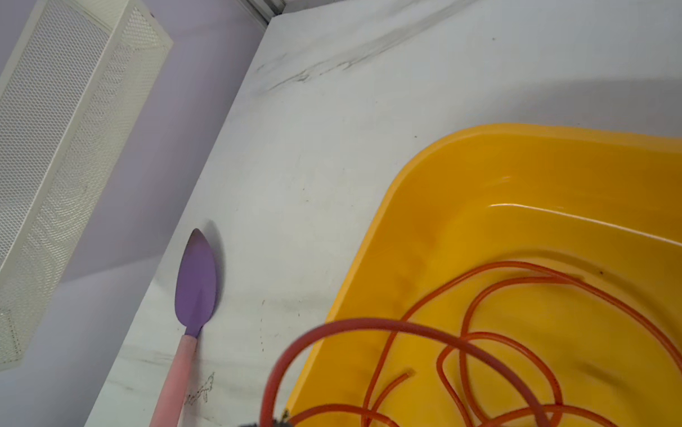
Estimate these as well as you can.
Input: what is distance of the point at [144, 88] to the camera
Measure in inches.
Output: ~12.7 in
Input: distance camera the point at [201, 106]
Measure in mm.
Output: ~504 mm
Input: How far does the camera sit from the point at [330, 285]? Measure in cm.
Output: ~30.9 cm
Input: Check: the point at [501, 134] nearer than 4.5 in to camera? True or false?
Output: False
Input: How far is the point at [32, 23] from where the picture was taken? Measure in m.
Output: ~0.321 m
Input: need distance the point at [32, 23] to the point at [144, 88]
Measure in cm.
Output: ~13.7 cm
